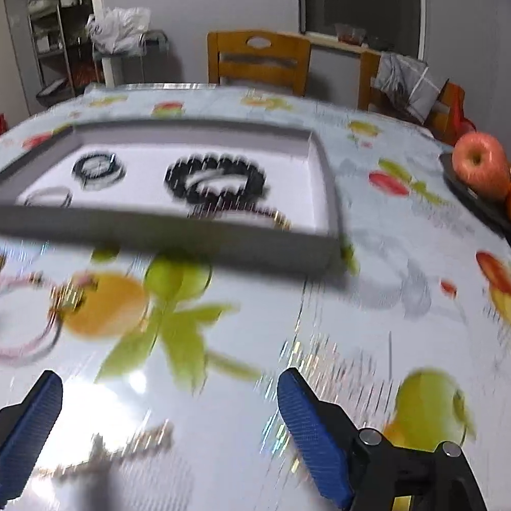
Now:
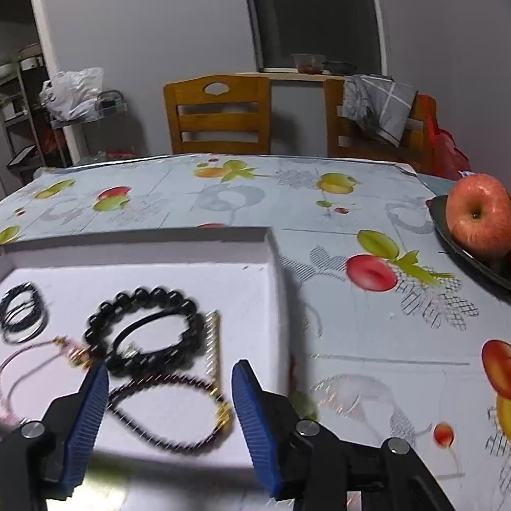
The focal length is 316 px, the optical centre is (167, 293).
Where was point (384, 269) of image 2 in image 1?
[399, 185]
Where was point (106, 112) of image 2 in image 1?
[149, 49]
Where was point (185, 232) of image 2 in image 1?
[247, 125]
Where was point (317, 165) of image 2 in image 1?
[349, 114]
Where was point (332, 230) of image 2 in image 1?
[358, 154]
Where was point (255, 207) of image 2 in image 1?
hidden
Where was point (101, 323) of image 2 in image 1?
[177, 175]
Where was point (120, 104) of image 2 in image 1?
[163, 44]
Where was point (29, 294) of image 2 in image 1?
[103, 157]
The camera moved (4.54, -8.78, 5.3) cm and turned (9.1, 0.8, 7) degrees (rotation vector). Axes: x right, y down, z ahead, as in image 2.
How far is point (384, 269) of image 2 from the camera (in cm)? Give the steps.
Match in image 1: (399, 185)
Lens distortion: too large to triangulate
Depth by eye ≈ 23.9 cm
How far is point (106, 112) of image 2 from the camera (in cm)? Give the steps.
Match in image 1: (149, 49)
Lens distortion: too large to triangulate
Depth by eye ≈ 108.6 cm
